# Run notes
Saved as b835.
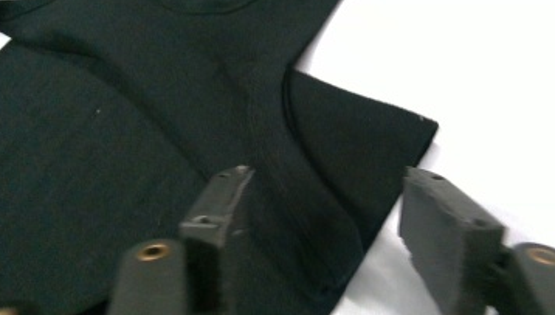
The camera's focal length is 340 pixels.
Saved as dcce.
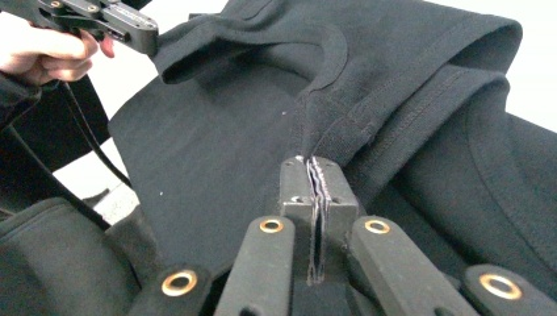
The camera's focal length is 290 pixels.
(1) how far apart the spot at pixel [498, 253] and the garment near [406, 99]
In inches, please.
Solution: around 3.0 inches
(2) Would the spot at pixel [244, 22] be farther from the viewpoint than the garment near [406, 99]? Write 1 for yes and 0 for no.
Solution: 1
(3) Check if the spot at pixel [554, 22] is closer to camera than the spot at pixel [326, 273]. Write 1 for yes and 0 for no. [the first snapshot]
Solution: 0
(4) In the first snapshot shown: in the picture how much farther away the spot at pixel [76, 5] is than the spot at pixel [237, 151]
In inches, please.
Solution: around 5.0 inches
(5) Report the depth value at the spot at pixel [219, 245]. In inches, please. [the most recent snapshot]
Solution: around 7.4 inches
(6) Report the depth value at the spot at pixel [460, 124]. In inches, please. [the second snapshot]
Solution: around 5.4 inches
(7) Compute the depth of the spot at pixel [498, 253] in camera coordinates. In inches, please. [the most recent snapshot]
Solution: around 4.7 inches
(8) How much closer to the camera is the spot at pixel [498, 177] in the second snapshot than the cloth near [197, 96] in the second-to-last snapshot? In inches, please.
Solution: 2.0 inches
